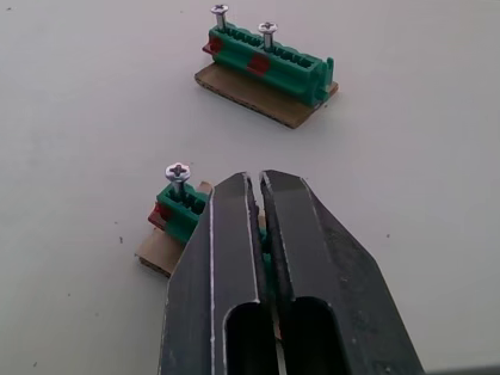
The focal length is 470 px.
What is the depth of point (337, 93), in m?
0.17
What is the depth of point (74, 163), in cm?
15.5
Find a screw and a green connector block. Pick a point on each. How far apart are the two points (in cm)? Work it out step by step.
Screw: at (267, 29), depth ≈ 16.0 cm
Green connector block: at (298, 74), depth ≈ 15.7 cm
Offset in the image plane ≈ 1.9 cm
Depth offset = 16.0 − 15.7 = 0.3 cm
Distance = √(offset in the image plane² + depth offset²) = √(1.9² + 0.3²) = 1.9 cm
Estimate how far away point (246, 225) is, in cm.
7.8
